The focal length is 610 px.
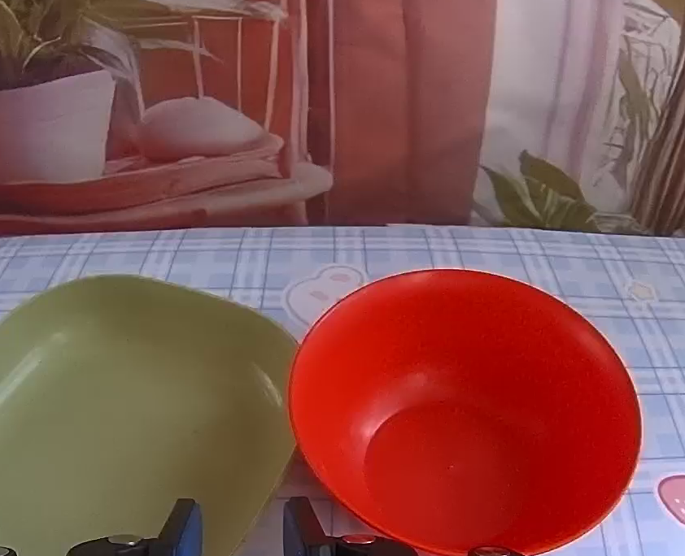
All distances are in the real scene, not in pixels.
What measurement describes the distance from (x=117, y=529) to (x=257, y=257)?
0.170m

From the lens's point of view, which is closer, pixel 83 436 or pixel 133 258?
pixel 83 436

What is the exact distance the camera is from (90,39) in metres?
0.365

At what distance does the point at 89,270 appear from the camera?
1.043ft

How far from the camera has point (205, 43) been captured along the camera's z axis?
0.384 m

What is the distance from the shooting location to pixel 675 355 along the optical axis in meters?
0.276

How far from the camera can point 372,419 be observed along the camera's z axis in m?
0.232

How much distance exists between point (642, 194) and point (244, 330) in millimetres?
389

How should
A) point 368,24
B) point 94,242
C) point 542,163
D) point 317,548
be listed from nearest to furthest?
1. point 317,548
2. point 94,242
3. point 368,24
4. point 542,163

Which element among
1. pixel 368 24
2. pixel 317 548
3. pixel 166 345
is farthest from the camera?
pixel 368 24

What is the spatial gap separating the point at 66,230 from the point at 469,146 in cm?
32.3

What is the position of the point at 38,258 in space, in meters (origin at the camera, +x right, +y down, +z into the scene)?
(-0.178, -0.016, 0.329)

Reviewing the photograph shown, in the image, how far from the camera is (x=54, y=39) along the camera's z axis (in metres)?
0.360

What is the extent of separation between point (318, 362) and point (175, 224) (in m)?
0.298

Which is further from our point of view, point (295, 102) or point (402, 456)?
point (295, 102)

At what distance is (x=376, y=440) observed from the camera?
0.755 feet

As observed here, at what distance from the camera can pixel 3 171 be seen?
42.1cm

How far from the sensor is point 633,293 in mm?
313

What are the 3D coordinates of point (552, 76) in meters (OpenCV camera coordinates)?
(0.156, -0.149, 0.410)

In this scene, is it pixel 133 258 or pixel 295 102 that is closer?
pixel 133 258

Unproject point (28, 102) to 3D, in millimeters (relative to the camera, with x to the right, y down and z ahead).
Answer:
(-220, -135, 386)

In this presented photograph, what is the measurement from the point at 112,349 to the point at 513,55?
0.330 metres

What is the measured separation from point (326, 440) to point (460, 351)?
72 millimetres
